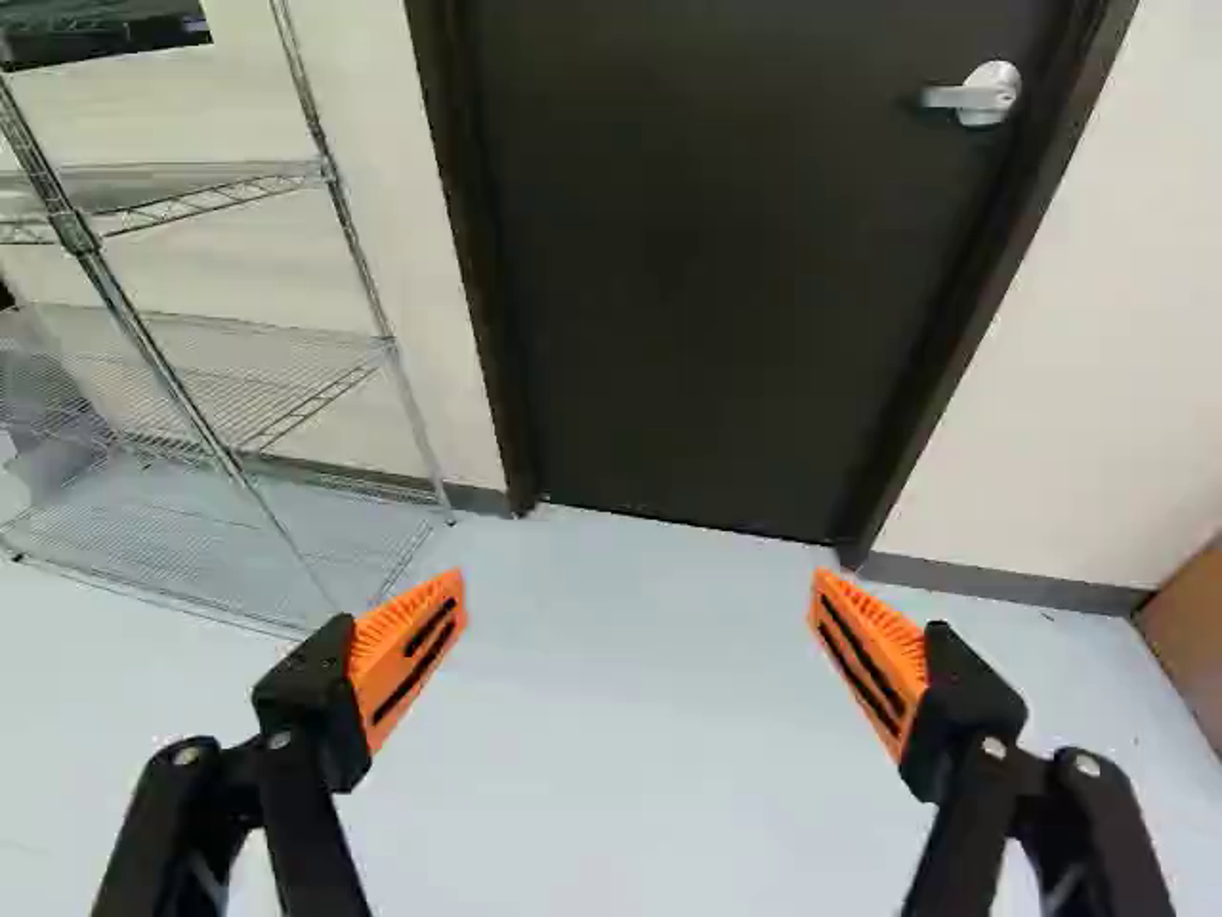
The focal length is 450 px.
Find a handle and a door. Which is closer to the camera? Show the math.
Handle: at (980, 96), depth ≈ 65.2 cm
Door: at (705, 289), depth ≈ 93.0 cm
Compare the depths: 65.2 < 93.0
Answer: handle
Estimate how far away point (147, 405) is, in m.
1.373
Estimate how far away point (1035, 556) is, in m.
1.107
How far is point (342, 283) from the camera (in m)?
1.004
